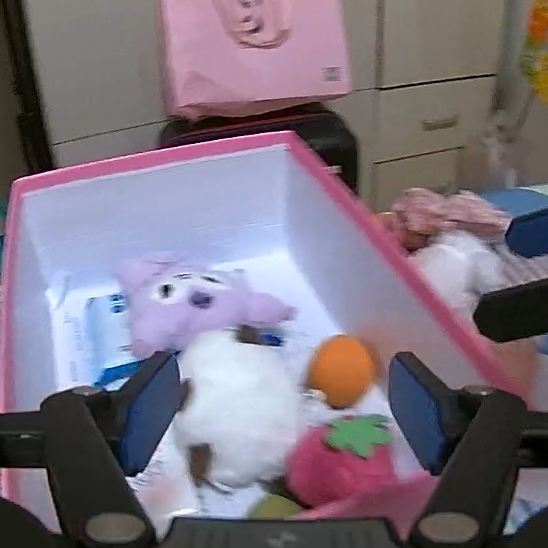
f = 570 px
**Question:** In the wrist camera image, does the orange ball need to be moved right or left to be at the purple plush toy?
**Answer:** Left.

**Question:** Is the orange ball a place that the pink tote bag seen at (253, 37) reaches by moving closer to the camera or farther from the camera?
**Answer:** Closer.

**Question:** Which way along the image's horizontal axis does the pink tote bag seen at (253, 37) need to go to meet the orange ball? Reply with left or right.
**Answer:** Right.

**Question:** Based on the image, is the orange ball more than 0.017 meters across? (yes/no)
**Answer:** Yes.

